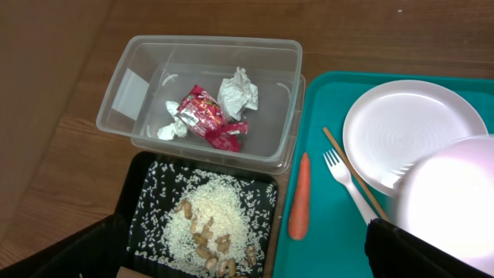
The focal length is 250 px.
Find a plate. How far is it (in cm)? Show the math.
Location: (411, 116)
Opposite edges: (350, 162), (456, 93)
Size in pixels = sqrt((456 - 350)**2 + (162 - 93)**2) = 126 px
Actual size ~ 18.0 cm
Distance = focal length * actual size / size in pixels = 250 * 18.0 / 126 = 35.7 cm
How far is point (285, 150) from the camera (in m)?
0.415
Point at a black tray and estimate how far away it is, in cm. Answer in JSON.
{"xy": [147, 266], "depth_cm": 41.8}
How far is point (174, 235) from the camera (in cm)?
42.2
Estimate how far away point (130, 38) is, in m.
0.601
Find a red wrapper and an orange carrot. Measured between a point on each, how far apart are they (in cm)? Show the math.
Red wrapper: pixel (201, 115), depth ~ 42.3 cm
Orange carrot: pixel (301, 205), depth ~ 36.9 cm
Difference in the image plane ~ 20.8 cm
Depth difference = 42.3 - 36.9 = 5.4 cm
Total distance = sqrt(difference in the image plane**2 + depth difference**2) = sqrt(20.8**2 + 5.4**2) = 21.5 cm
